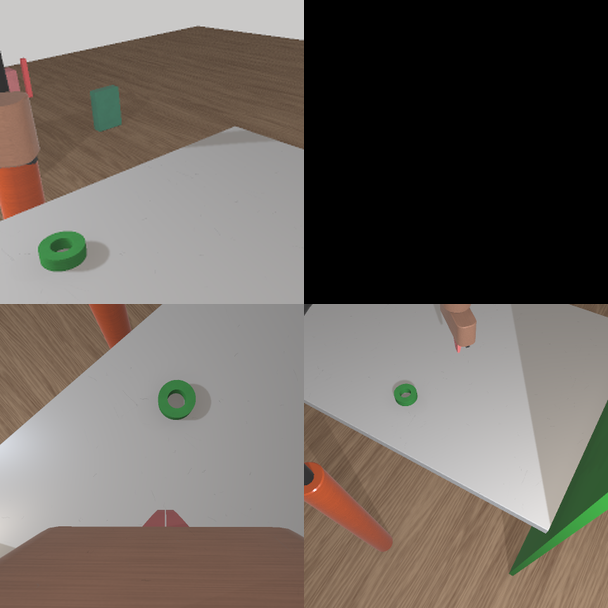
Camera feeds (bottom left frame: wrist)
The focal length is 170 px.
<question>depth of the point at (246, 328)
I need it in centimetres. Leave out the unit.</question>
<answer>29.6</answer>
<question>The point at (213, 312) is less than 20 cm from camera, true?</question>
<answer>no</answer>
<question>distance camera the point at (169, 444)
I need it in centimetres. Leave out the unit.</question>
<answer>30.6</answer>
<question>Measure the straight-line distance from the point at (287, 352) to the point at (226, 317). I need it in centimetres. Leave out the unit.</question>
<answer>12.5</answer>
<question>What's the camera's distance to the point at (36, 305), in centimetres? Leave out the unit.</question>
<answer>111.3</answer>
